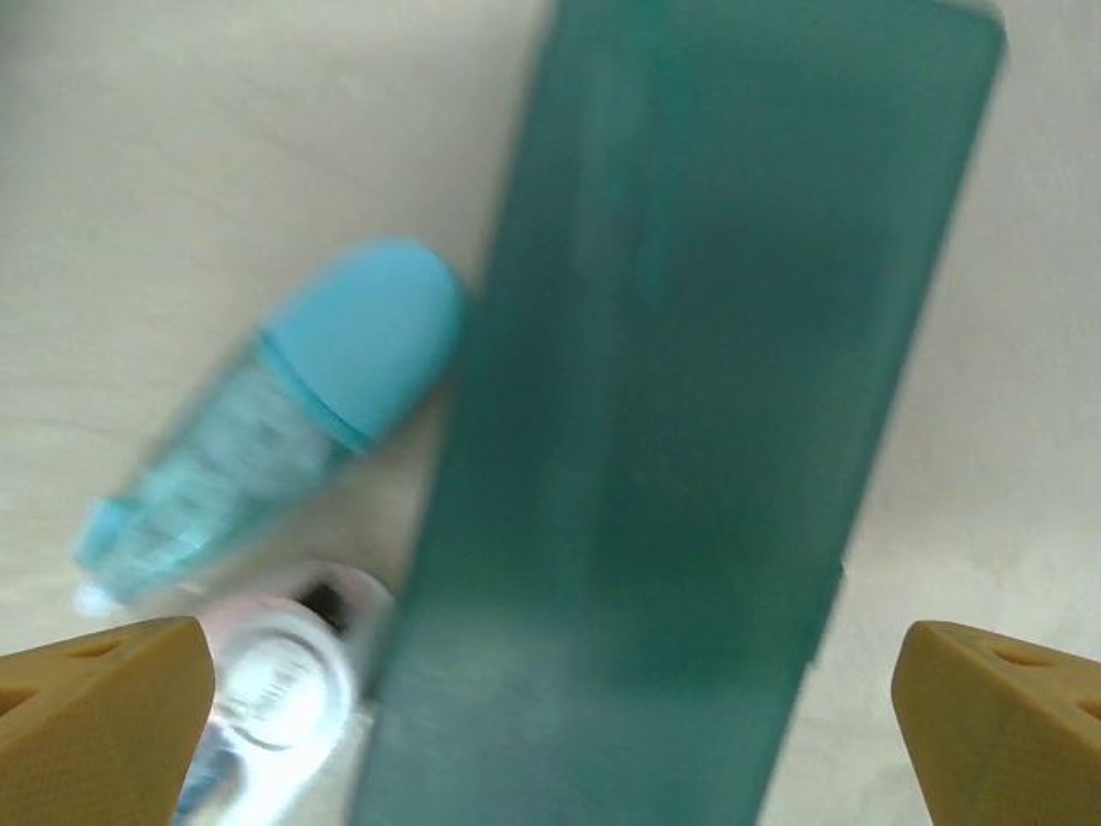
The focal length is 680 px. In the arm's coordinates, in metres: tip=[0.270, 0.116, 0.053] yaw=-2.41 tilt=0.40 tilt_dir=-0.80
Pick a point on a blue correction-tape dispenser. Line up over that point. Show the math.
Blue correction-tape dispenser: pixel (350, 353)
Where the gripper would land: (553, 605)
Offset right in the picture ≈ -0.035 m
Offset up in the picture ≈ 0.042 m
Picture right, in the arm's axes = (cos(yaw), sin(yaw)) = (cos(-2.41), sin(-2.41)) = (-0.744, -0.668)
Picture up, in the arm's axes = (-sin(yaw), cos(yaw)) = (0.668, -0.744)
Move = offset right × picture right + offset up × picture up = -0.035 × (-0.744, -0.668) + 0.042 × (0.668, -0.744) = (0.054, -0.008) m
Goal = tip + move = (0.270, 0.116) + (0.054, -0.008) = (0.324, 0.108) m
Length of the move = √(0.054² + (-0.008)²) = 0.055 m
Already lined up (within 0.02 m)? 0.055 ≥ 0.02, so no
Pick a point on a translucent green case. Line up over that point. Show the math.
Translucent green case: pixel (740, 167)
Where the gripper would land: (553, 605)
Offset right in the picture ≈ 0.029 m
Offset up in the picture ≈ 0.070 m
Picture right, in the arm's axes = (cos(yaw), sin(yaw)) = (cos(-2.41), sin(-2.41)) = (-0.744, -0.668)
Picture up, in the arm's axes = (-sin(yaw), cos(yaw)) = (0.668, -0.744)
Move = offset right × picture right + offset up × picture up = 0.029 × (-0.744, -0.668) + 0.070 × (0.668, -0.744) = (0.025, -0.071) m
Goal = tip + move = (0.270, 0.116) + (0.025, -0.071) = (0.295, 0.045) m
Length of the move = √(0.025² + (-0.071)²) = 0.075 m
Already lined up (within 0.02 m)? 0.075 ≥ 0.02, so no
